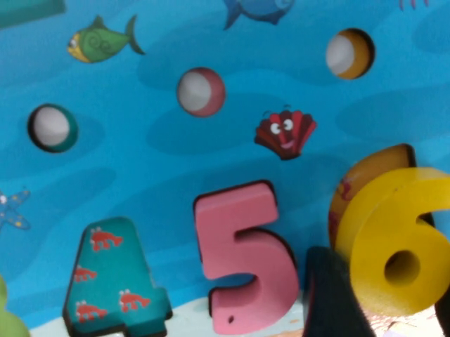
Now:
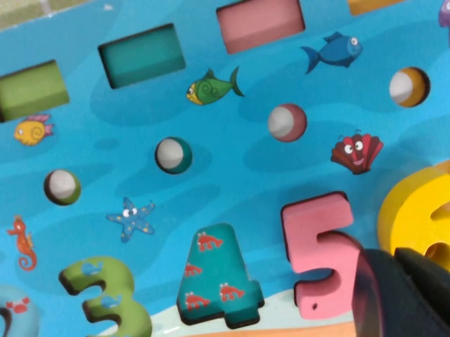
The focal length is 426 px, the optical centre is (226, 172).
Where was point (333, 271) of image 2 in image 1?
[255, 276]
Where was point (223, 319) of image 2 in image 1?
[122, 333]
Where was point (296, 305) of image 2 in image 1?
[211, 316]
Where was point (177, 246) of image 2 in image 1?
[62, 245]
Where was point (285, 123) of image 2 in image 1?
[198, 92]
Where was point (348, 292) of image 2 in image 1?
[270, 303]
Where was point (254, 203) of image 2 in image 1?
[160, 192]
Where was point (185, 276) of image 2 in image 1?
[74, 282]
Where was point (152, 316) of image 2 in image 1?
[31, 330]
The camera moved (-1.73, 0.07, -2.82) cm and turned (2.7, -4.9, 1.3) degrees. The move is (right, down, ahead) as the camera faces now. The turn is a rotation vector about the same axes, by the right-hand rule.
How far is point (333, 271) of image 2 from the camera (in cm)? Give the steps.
Match in image 1: (255, 276)
Lens distortion: small
Without the rotation = (255, 276) rotated by (-2.7, 4.9, -1.3) degrees = (295, 298)
Parallax in x = 295 − 333 = -38 px
Pixels from centre = 295 − 226 = 69 px
Depth = (focal length × move right − pixels from centre × move ahead) / parallax = (426 × (-1.73) − 69 × (-2.82)) / (-38) = (-736.98 − (-194.58)) / (-38) = -542.4 / (-38) = 14.3 cm
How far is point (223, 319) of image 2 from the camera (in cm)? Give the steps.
Match in image 1: (122, 333)
Lens distortion: small
Without the rotation = (122, 333) rotated by (-2.7, 4.9, -1.3) degrees = (162, 355)
Parallax in x = 162 − 223 = -61 px
Pixels from centre = 162 − 226 = -64 px
Depth = (focal length × move right − pixels from centre × move ahead) / parallax = (426 × (-1.73) − (-64) × (-2.82)) / (-61) = (-736.98 − 180.48) / (-61) = -917.46 / (-61) = 15.0 cm
